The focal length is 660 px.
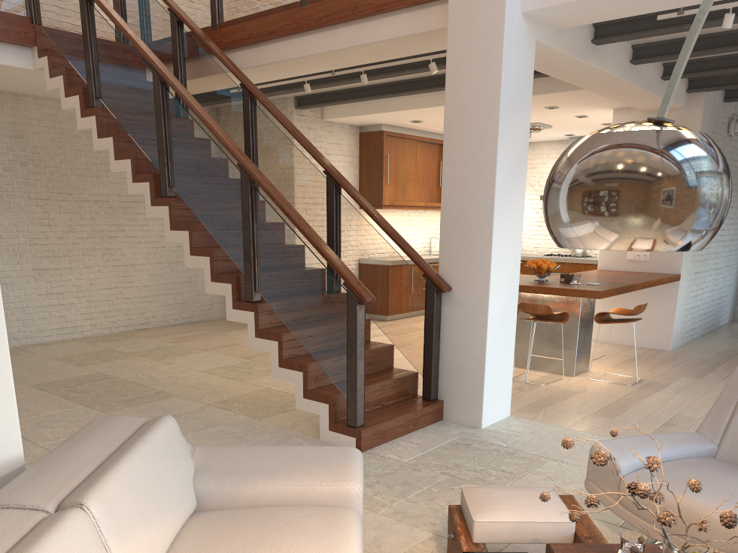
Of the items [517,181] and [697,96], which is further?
[697,96]

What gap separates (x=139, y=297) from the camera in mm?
9105

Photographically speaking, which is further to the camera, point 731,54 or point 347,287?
point 731,54

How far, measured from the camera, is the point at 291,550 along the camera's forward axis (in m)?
2.12

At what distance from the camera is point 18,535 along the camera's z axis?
5.34 feet

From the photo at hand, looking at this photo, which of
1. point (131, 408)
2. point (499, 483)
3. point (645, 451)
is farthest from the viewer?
point (131, 408)

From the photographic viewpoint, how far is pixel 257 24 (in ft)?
20.7

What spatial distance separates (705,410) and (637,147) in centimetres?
506

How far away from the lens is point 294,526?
230cm

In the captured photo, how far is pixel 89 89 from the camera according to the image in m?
6.06

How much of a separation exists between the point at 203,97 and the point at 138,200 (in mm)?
3018

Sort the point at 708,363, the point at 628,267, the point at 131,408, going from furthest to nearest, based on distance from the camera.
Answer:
1. the point at 628,267
2. the point at 708,363
3. the point at 131,408

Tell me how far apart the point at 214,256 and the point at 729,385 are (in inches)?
142

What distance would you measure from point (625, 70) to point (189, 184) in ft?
13.0

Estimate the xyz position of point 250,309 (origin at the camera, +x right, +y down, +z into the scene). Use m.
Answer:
(-0.88, 0.24, 4.91)

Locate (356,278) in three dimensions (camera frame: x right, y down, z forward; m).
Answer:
(-0.08, 0.02, 4.33)

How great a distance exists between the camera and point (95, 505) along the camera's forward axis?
182 centimetres

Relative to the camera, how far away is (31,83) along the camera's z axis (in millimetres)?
7288

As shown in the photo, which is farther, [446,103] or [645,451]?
[446,103]

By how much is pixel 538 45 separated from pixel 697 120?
3.60m

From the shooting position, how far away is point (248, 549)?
2129 mm

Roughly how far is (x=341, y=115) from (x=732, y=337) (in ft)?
19.9

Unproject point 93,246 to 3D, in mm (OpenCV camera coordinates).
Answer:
(-3530, -367, 8593)
